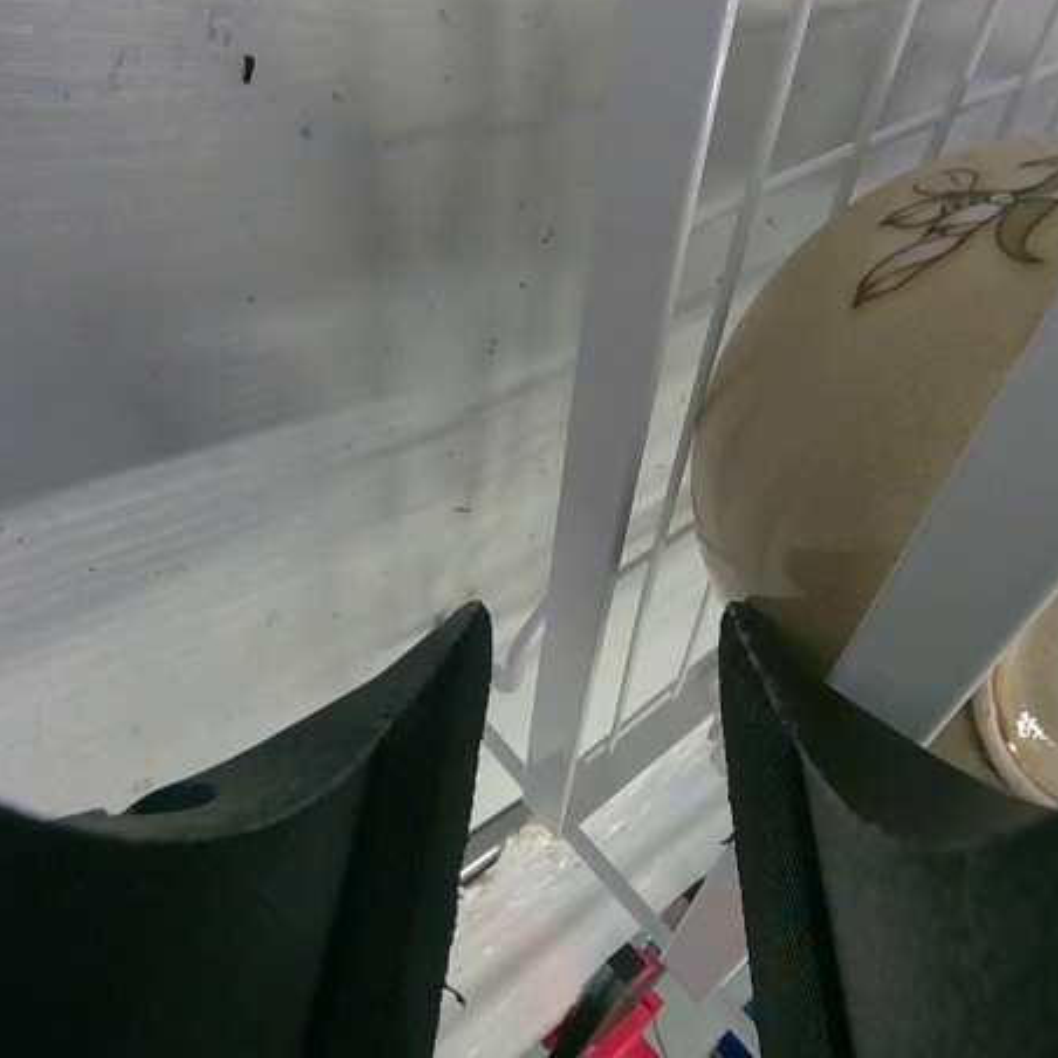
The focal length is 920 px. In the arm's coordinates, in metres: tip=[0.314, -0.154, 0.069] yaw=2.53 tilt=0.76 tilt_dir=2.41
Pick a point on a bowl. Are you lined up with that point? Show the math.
Bowl: pixel (867, 403)
Going straight down, the gripper lands at: (374, 437)
Error right in the picture ~ 0.036 m
Error up in the picture ~ 0.045 m
Picture right, in the arm's axes = (cos(yaw), sin(yaw)) = (cos(2.53), sin(2.53)) = (-0.819, 0.574)
Picture up, in the arm's axes = (-sin(yaw), cos(yaw)) = (-0.574, -0.819)
Move = error right * picture right + error up * picture up = 0.036 * (-0.819, 0.574) + 0.045 * (-0.574, -0.819) = (-0.055, -0.016) m
New position = tip + move = (0.314, -0.154) + (-0.055, -0.016) = (0.259, -0.170) m
Distance to move = sqrt((-0.055)**2 + (-0.016)**2) = 0.057 m
Lined up (within 0.02 m)? 0.057 >= 0.02, so no
